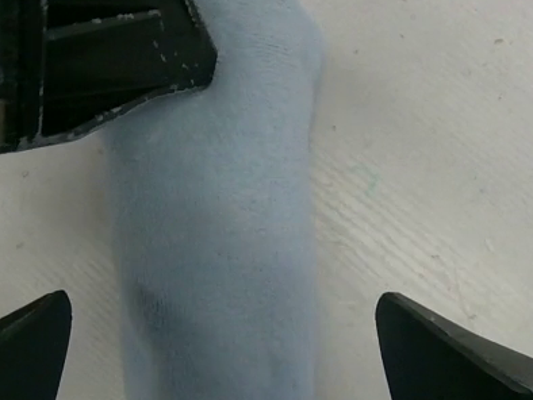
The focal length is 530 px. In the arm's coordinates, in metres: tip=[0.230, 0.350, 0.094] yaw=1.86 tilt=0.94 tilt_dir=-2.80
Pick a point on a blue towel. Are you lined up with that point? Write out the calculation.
Blue towel: at (209, 166)
Going straight down, the gripper lands at: (227, 302)
Offset right in the picture ~ -0.006 m
Offset up in the picture ~ 0.043 m
Picture right, in the arm's axes = (cos(yaw), sin(yaw)) = (cos(1.86), sin(1.86)) = (-0.285, 0.958)
Picture up, in the arm's axes = (-sin(yaw), cos(yaw)) = (-0.958, -0.285)
Move = offset right * picture right + offset up * picture up = -0.006 * (-0.285, 0.958) + 0.043 * (-0.958, -0.285) = (-0.039, -0.018) m
Target = tip + move = (0.230, 0.350) + (-0.039, -0.018) = (0.191, 0.332) m
Distance to move = sqrt((-0.039)**2 + (-0.018)**2) = 0.043 m
Lined up (within 0.02 m)? 0.043 >= 0.02, so no
